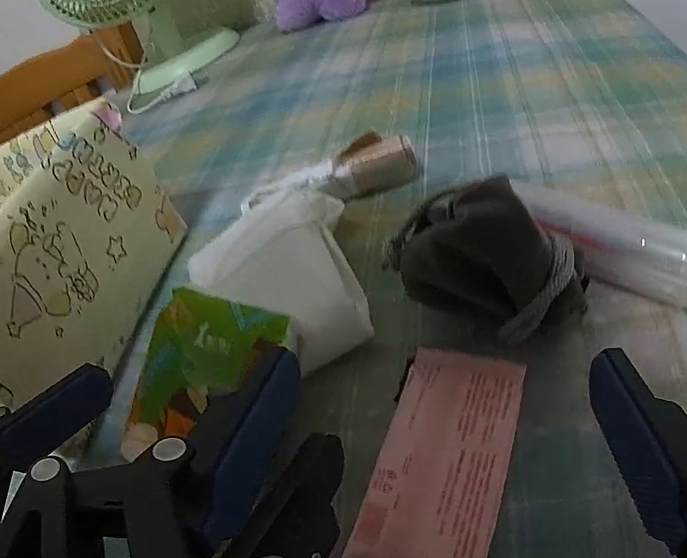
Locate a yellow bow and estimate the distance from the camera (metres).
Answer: no yellow bow visible
the spot at (70, 15) or the spot at (395, 141) nearer to camera
Answer: the spot at (395, 141)
farther from camera: the spot at (572, 198) or the spot at (351, 556)?
Answer: the spot at (572, 198)
